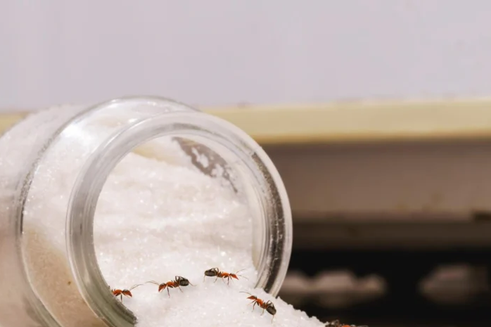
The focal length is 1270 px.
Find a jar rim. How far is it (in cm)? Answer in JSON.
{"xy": [115, 155], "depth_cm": 30.4}
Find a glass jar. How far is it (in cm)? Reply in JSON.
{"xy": [69, 270], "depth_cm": 30.3}
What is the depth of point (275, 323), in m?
0.30
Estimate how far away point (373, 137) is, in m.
0.41
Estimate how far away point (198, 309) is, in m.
0.30
